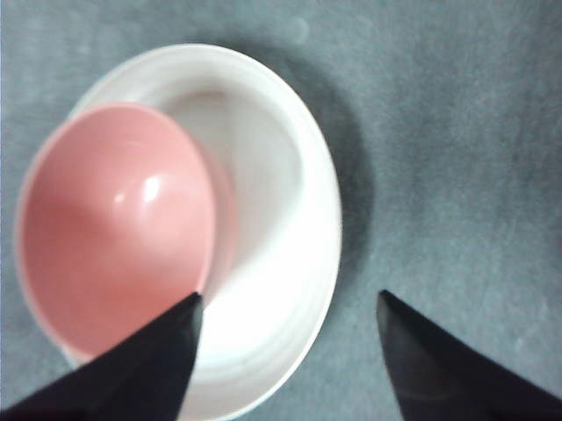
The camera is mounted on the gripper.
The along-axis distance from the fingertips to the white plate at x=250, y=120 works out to 12 centimetres.
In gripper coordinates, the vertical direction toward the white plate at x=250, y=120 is up.
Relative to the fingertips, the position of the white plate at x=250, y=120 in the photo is higher.
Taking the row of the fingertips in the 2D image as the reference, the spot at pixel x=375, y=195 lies above it.
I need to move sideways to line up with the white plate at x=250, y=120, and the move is 2 centimetres to the left.
